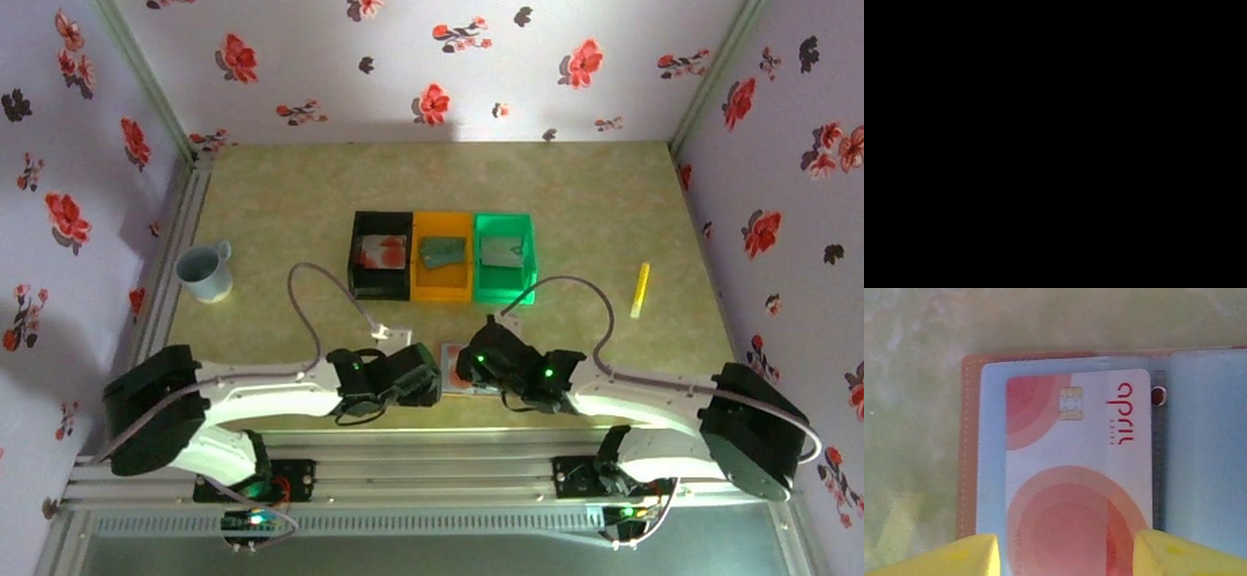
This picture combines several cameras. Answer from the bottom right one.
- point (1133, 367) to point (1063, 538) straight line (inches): 2.4
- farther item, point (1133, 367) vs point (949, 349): point (949, 349)
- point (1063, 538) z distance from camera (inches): 5.3
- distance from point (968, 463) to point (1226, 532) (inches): 3.9
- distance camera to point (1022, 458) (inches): 5.6
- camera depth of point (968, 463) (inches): 6.3
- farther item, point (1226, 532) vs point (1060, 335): point (1060, 335)
